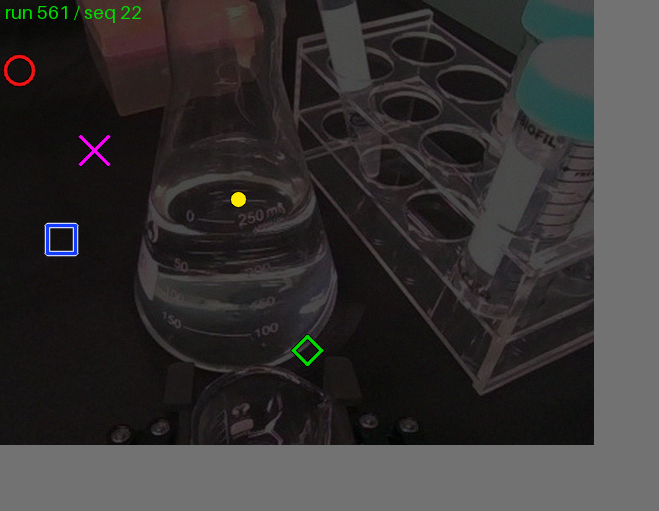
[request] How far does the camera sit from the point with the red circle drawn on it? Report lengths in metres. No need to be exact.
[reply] 0.37 metres
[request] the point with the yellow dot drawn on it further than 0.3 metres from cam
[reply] no
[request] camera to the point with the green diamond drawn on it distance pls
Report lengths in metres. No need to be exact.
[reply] 0.24 metres
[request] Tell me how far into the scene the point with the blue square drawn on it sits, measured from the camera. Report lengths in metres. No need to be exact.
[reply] 0.27 metres
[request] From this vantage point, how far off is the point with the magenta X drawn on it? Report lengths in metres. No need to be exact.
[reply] 0.32 metres
